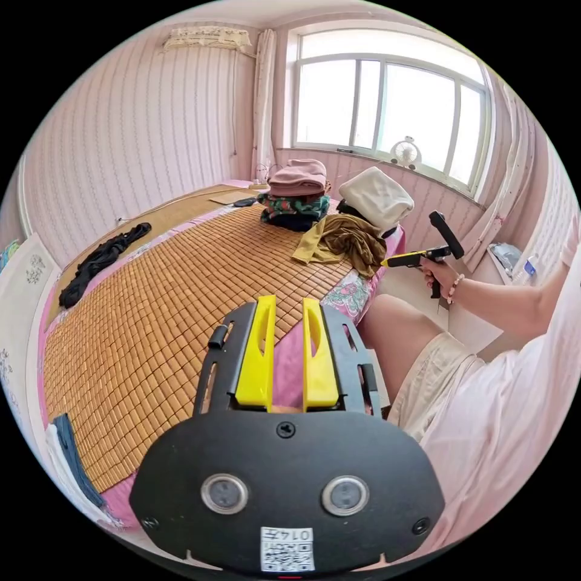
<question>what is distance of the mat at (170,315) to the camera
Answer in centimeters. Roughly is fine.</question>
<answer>41</answer>
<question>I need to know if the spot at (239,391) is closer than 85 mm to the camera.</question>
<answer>Yep</answer>
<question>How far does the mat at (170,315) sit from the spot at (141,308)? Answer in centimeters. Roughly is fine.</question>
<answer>13</answer>
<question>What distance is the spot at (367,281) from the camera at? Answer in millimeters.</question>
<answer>552</answer>
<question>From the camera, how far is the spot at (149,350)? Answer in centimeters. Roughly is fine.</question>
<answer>33</answer>
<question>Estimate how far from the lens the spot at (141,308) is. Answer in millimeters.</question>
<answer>416</answer>
